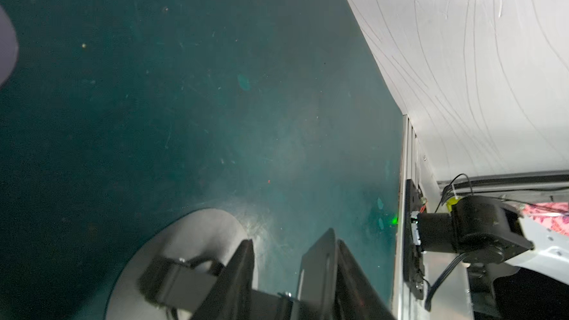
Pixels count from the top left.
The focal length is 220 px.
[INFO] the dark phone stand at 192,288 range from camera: 107 mm
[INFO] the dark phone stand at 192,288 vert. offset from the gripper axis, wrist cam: down 26 mm
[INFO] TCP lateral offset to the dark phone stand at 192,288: left 51 mm
